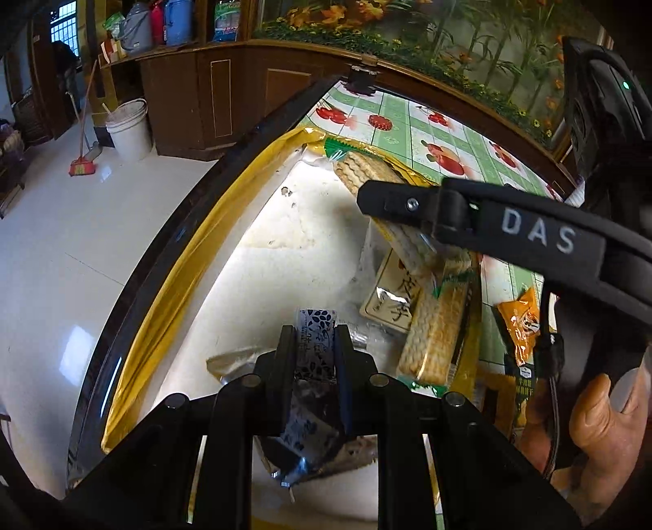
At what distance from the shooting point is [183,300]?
0.437 feet

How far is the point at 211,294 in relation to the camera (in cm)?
16.2

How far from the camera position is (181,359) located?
0.136 metres

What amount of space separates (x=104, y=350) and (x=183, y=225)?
122 mm

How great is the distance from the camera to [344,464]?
0.101m

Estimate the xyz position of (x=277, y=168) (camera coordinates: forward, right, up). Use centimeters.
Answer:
(20.4, -3.2, 8.5)

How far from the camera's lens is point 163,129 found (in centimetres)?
116.0

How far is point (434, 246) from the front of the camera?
0.122 meters

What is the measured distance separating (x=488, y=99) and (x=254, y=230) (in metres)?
1.363

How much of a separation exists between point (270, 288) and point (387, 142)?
28.0cm

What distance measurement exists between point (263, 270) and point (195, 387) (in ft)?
0.311

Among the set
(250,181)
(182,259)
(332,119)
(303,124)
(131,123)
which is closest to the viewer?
(182,259)

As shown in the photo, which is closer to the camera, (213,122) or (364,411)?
(364,411)

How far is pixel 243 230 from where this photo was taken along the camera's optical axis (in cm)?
18.9

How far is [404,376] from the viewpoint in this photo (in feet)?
0.436

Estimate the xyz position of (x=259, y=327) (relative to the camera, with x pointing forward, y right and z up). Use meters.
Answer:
(0.158, -0.035, -0.039)

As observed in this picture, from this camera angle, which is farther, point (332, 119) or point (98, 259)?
point (98, 259)

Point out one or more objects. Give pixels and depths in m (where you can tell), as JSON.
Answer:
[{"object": "orange snack packet", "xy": [520, 326], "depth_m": 0.175}, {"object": "wooden cabinet", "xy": [228, 98], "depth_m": 1.080}, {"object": "white labelled packet", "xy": [393, 300], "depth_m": 0.143}, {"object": "white tiled floor", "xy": [61, 245]}, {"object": "silver packet", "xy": [232, 361], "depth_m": 0.135}]
